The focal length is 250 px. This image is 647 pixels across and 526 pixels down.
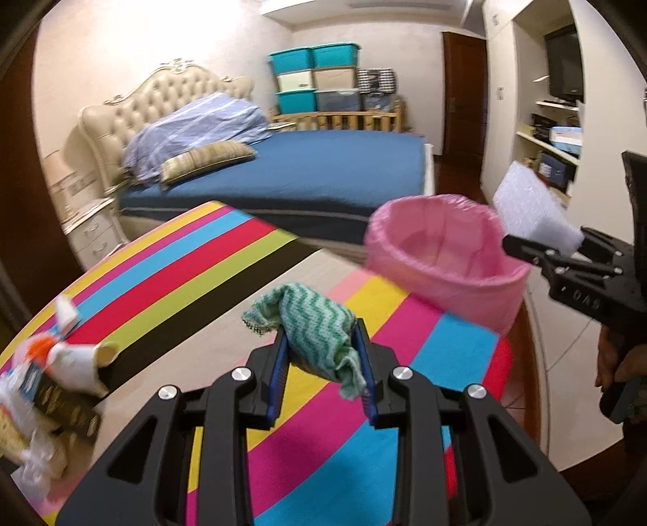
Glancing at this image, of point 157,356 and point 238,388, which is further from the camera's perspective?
point 157,356

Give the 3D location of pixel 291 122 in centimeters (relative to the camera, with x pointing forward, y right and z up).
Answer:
(304.9, -45.0, 197.5)

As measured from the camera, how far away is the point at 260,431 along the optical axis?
14.5 cm

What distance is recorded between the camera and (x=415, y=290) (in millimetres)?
251

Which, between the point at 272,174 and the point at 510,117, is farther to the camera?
the point at 510,117

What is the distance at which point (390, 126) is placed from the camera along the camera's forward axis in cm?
268.0

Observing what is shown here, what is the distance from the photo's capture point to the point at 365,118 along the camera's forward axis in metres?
2.705

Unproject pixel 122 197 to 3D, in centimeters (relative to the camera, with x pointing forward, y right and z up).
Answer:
(127.6, -140.7, 47.0)

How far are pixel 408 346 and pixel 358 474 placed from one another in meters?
0.113

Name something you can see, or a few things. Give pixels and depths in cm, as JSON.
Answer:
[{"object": "striped desk", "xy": [182, 279], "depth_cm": 28.3}, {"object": "crumpled green-and-white zigzag cloth", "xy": [313, 328], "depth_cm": 10.2}]

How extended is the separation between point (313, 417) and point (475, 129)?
398.2cm

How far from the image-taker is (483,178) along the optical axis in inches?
90.54

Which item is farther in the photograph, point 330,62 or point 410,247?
point 330,62

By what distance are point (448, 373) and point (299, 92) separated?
3571mm

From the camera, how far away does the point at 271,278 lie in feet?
0.903

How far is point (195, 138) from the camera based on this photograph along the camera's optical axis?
1415 mm

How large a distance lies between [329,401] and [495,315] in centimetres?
20.1

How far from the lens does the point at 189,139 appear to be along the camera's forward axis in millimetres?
1378
